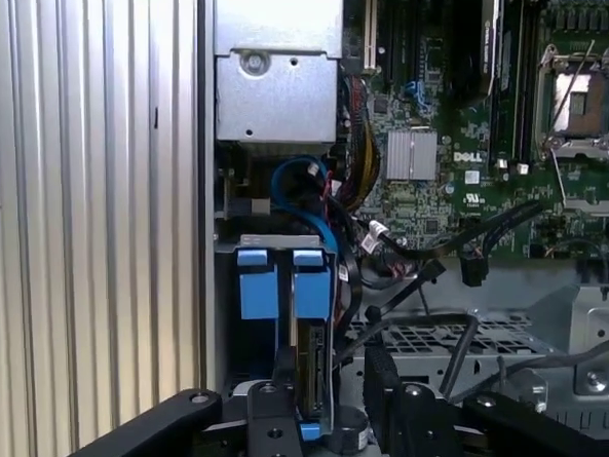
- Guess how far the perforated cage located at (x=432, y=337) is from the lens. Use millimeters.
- Around 338 millimeters.
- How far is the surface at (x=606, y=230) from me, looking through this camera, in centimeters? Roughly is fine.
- Around 38 centimeters.
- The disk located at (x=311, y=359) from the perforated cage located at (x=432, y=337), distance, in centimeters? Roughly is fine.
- Around 14 centimeters.
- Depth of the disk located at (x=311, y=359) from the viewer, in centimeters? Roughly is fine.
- Around 24 centimeters.
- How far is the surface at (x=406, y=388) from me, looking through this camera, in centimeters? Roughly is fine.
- Around 11 centimeters.
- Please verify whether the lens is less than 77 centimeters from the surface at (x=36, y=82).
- Yes.
